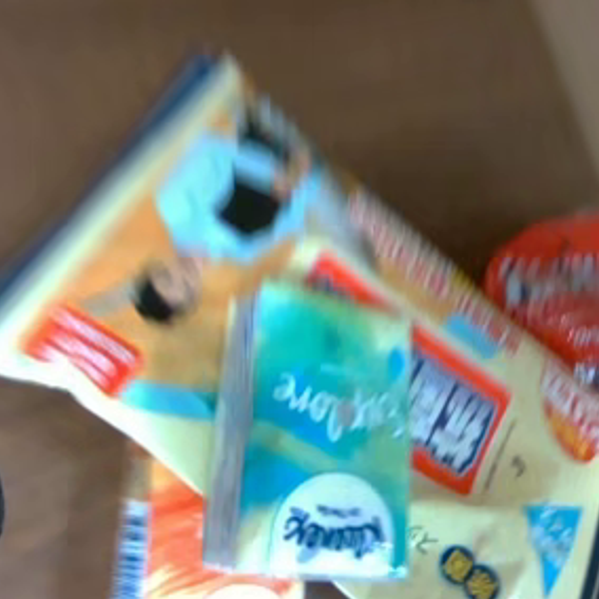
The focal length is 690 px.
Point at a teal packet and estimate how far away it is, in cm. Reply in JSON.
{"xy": [319, 433], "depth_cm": 18.4}
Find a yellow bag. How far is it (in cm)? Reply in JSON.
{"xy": [148, 254], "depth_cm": 21.1}
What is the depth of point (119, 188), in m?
0.224
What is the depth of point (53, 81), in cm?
23.1
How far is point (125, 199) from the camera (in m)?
0.220
